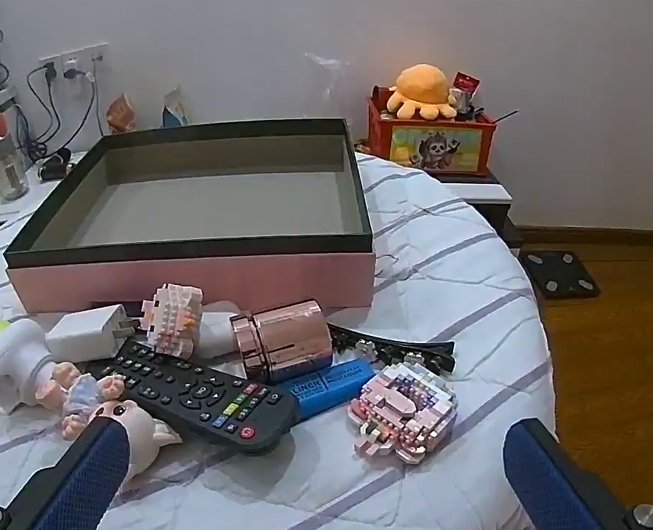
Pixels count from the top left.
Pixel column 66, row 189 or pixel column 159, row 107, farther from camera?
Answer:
Pixel column 159, row 107, it's more distant.
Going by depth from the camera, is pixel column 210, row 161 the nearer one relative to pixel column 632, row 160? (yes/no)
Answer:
Yes.
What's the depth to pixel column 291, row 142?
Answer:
It's roughly 47.7 cm from the lens.
